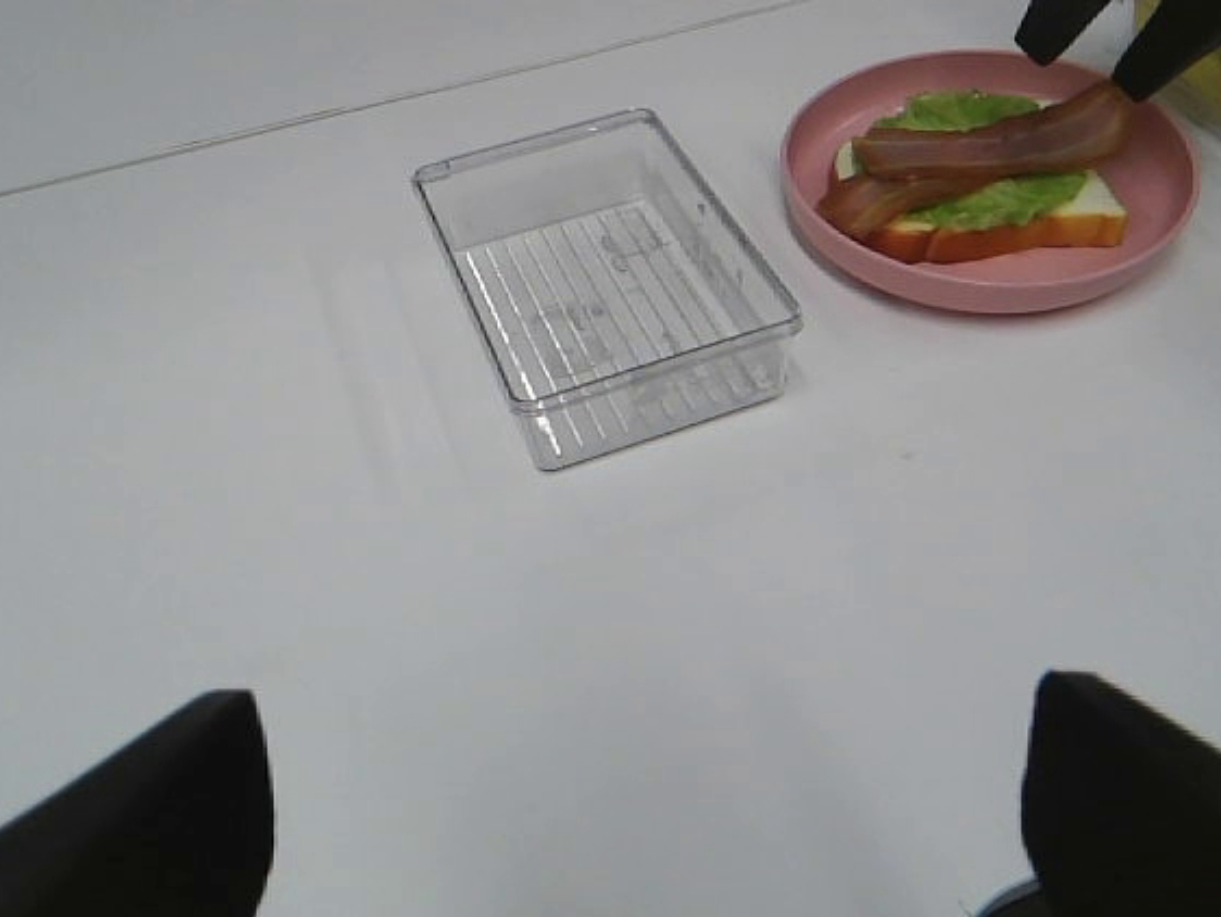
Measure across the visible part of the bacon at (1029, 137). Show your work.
True size ≈ 13.9 cm
Endpoints: (867, 171), (1131, 116)
Size in pixels = √((1131 − 867)² + (171 − 116)²) = 270 px
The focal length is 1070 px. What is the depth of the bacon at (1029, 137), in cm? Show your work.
Depth = focal length × true size ÷ size in pixels = 1070 × 13.9 ÷ 270 = 55.1 cm
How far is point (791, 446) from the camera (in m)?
0.48
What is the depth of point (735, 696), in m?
0.40
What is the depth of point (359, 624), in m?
0.43
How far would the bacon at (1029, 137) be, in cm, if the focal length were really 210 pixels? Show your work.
Depth = focal length × true size ÷ size in pixels = 210 × 13.9 ÷ 270 = 10.8 cm
